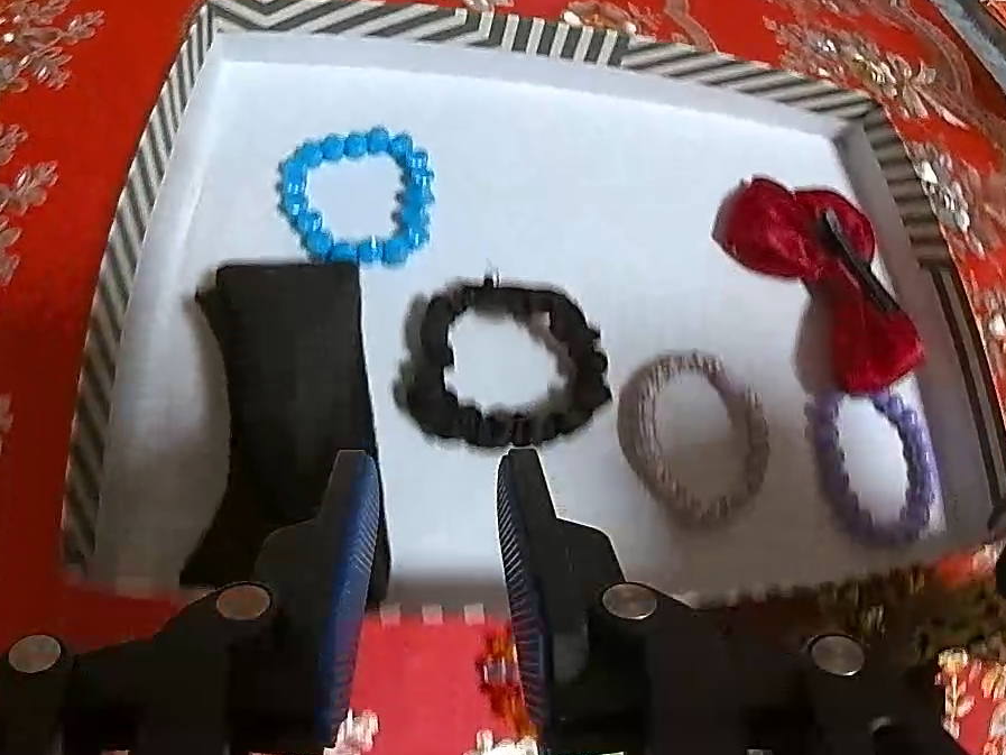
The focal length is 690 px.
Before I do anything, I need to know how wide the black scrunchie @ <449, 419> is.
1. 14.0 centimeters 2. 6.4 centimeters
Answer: 2
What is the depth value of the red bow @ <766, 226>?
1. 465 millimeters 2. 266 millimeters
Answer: 2
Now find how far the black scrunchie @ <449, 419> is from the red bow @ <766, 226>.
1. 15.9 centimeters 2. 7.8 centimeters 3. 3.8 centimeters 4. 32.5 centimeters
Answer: 1
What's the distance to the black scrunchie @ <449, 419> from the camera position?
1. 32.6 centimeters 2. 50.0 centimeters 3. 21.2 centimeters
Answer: 3
